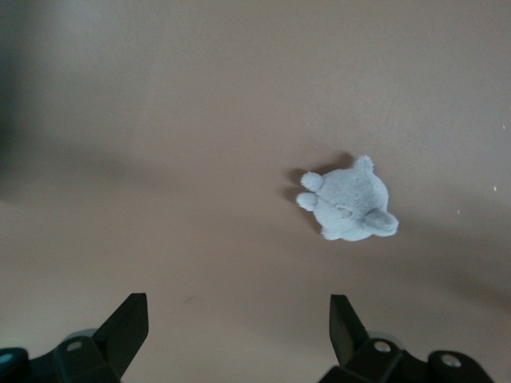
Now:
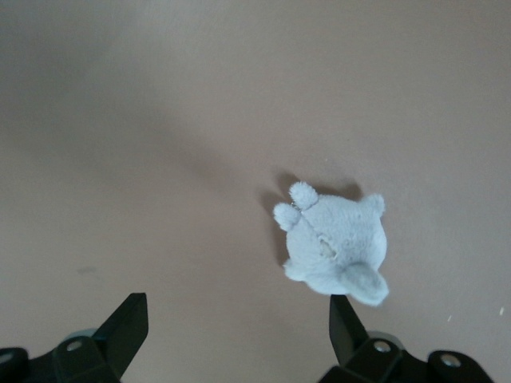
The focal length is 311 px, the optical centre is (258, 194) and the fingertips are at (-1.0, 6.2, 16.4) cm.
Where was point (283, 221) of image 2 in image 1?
[307, 205]
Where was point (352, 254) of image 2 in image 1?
[363, 207]
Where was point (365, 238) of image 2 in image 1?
[367, 193]
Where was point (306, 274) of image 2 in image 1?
[339, 233]
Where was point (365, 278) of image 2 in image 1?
[378, 221]
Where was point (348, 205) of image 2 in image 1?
[346, 174]
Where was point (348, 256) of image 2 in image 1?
[361, 210]
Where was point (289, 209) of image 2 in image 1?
[307, 196]
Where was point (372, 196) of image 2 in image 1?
[360, 159]
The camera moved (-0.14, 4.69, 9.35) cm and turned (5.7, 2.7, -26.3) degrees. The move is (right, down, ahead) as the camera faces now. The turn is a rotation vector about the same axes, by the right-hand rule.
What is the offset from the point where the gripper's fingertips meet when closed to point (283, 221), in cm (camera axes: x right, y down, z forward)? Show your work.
In image 1: (307, 205)
Lens distortion: small
With the camera's turn undone = (307, 205) rotated by (-5.7, -2.7, 26.3) degrees = (276, 252)
Parallax in y = 252 - 221 = 31 px
Pixels from centre = 252 - 194 = 58 px
Depth = (focal length · move down - pixels from centre · move ahead) / parallax = (311 · 4.69 - 58 · 9.35) / 31 = (1458.59 - 542.3) / 31 = 916.29 / 31 = 29.6 cm
Right of the camera = (x - centre x) · depth / focal length = (283 - 258) · 29.6 / 311 = 2.4 cm
Down from the camera = (y - centre y) · depth / focal length = (221 - 194) · 29.6 / 311 = 2.6 cm
From the fingertips = (right, down, depth) - fingertips = (2.4, 2.6, 29.6) - (-1.0, 6.2, 16.4) = (3.4, -3.6, 13.2) cm
Between the fingers? no
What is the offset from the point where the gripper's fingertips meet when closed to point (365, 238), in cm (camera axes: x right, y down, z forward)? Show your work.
In image 1: (367, 193)
Lens distortion: small
With the camera's turn undone = (367, 193) rotated by (-5.7, -2.7, 26.3) degrees = (335, 268)
Parallax in x = 335 - 365 = -30 px
Pixels from centre = 335 - 258 = 77 px
Depth = (focal length · move right - pixels from centre · move ahead) / parallax = (311 · (-0.14) - 77 · 9.35) / (-30) = (-43.54 - 719.95) / (-30) = -763.49 / (-30) = 25.4 cm
Right of the camera = (x - centre x) · depth / focal length = (365 - 258) · 25.4 / 311 = 8.7 cm
Down from the camera = (y - centre y) · depth / focal length = (238 - 194) · 25.4 / 311 = 3.6 cm
From the fingertips = (right, down, depth) - fingertips = (8.7, 3.6, 25.4) - (-1.0, 6.2, 16.4) = (9.7, -2.6, 9.0) cm
Between the fingers? no
